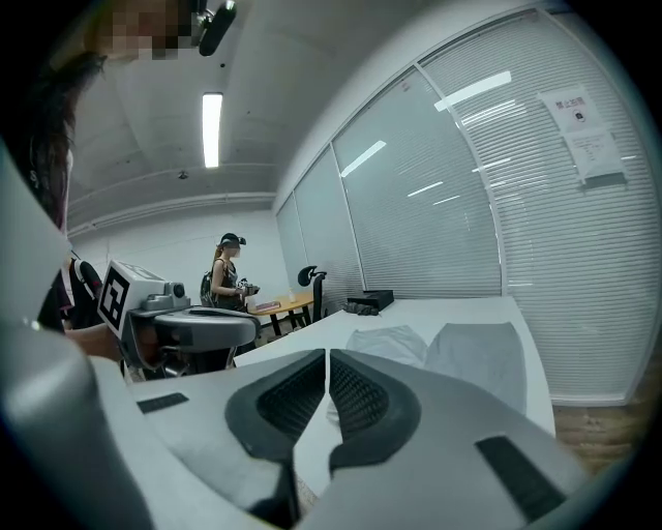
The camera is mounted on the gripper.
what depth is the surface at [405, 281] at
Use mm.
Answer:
1081 millimeters.
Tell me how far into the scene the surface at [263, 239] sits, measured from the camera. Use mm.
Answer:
2950 millimeters.
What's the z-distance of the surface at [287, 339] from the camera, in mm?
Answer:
766 millimeters.
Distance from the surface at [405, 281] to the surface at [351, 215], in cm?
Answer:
75.6 centimeters.
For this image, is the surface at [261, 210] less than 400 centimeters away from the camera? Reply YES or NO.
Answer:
YES.
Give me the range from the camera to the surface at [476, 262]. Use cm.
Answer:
68.2 centimeters.
